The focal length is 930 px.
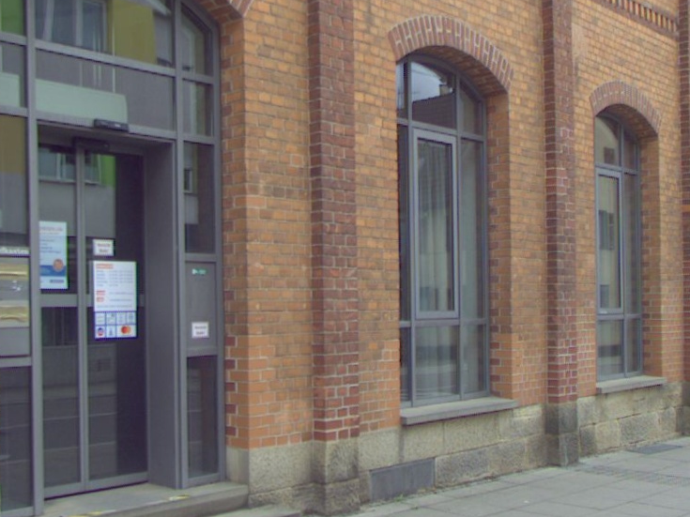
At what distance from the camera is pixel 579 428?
9617 mm

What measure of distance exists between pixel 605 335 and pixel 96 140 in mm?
7631

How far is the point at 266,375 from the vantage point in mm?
6446

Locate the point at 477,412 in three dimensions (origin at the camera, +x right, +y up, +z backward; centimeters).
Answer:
(118, -134, -845)

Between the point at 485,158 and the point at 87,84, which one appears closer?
the point at 87,84

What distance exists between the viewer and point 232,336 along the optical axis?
21.4 feet

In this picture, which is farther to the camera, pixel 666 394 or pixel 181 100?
pixel 666 394

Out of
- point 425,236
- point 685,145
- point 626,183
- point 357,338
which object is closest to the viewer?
point 357,338

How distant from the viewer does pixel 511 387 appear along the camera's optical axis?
903 centimetres

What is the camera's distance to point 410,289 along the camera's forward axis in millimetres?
8203

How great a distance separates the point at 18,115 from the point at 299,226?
217 cm

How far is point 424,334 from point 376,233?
1.74m

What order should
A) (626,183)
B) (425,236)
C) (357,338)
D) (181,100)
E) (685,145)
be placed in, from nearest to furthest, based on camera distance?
(181,100) → (357,338) → (425,236) → (626,183) → (685,145)

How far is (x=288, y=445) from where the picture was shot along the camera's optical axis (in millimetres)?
6611

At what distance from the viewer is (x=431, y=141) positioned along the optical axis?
9.11 metres

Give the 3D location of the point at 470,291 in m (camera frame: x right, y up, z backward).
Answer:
(1.23, -0.32, -9.32)

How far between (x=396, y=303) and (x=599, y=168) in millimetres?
4311

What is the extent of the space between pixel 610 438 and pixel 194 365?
5.67m

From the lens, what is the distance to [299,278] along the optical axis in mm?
6761

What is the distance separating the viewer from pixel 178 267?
6.25m

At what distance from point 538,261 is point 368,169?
104 inches

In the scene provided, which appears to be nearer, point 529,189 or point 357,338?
point 357,338

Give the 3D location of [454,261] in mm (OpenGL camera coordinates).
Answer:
(996, -31, -8723)
